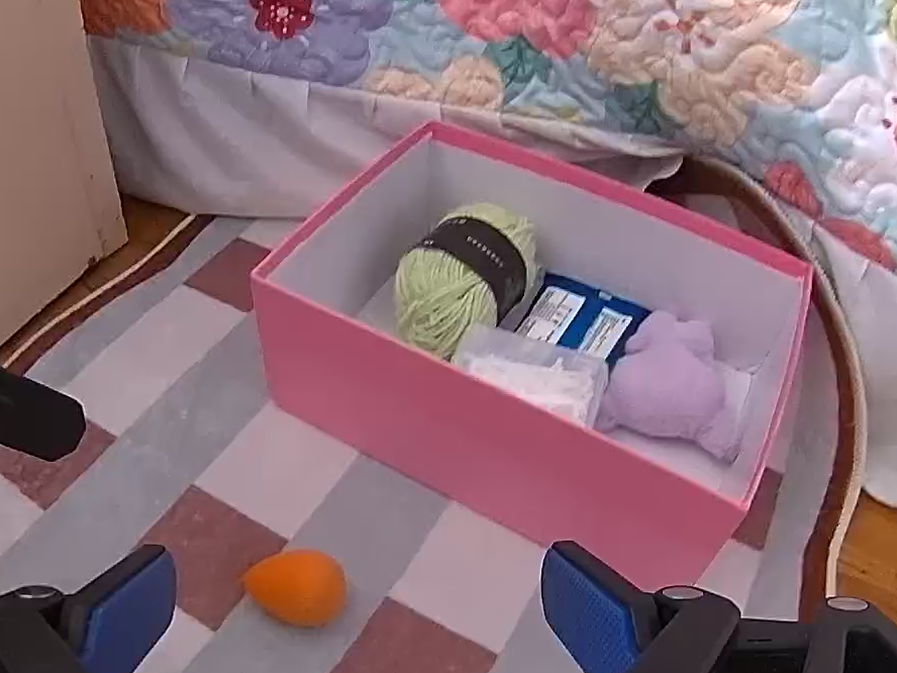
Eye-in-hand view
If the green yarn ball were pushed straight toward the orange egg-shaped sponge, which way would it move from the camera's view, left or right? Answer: left
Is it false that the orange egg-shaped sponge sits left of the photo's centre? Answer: no
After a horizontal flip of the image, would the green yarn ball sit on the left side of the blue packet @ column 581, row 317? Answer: no
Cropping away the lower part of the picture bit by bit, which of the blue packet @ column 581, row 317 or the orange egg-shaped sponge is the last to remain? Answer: the blue packet
